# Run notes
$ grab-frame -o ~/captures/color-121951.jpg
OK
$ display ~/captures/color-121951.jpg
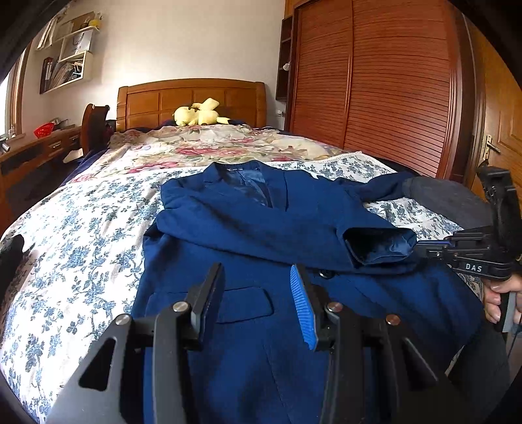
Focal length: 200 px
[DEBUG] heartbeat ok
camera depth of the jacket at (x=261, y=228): 0.33 meters
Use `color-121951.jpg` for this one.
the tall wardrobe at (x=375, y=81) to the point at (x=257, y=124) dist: 1.28 meters
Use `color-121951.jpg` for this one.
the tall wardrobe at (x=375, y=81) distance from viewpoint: 0.78 meters
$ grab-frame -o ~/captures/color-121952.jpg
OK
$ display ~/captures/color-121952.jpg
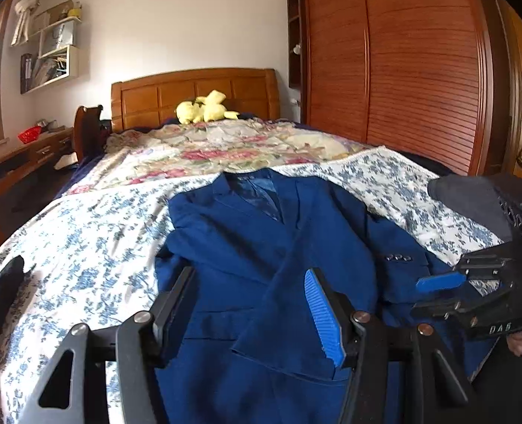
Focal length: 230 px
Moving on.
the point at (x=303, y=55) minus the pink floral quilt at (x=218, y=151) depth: 0.39 meters
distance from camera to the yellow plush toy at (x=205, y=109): 1.58 meters
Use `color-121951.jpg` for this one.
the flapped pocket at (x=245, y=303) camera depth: 0.19 meters
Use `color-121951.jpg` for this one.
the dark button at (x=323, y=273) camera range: 0.24 meters
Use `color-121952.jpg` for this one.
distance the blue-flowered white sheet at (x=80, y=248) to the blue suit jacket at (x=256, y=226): 0.38 meters
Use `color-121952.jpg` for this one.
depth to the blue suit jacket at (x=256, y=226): 0.44 meters
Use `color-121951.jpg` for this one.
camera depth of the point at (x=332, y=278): 0.23 meters
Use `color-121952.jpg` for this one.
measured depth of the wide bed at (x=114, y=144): 1.24 meters
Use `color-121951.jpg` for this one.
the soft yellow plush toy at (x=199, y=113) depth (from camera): 1.48 meters
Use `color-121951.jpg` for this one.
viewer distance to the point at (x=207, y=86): 1.55 meters
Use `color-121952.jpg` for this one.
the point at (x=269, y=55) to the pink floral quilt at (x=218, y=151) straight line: 1.39 meters
